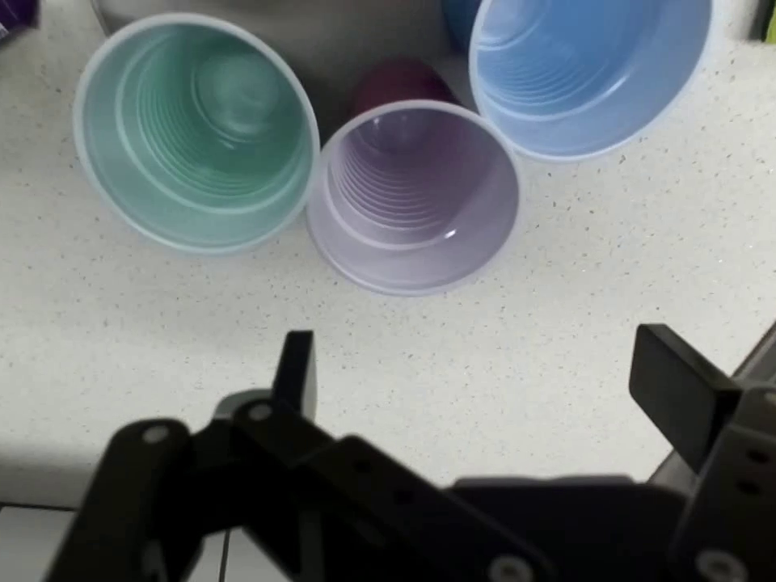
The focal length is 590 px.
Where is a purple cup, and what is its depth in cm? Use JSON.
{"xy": [415, 194], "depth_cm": 32.7}
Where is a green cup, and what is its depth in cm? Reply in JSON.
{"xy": [196, 133], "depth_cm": 31.3}
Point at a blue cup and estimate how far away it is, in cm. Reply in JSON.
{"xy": [588, 73], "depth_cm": 27.0}
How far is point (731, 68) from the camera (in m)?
0.347
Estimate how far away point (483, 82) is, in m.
0.283
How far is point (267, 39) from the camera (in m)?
0.317
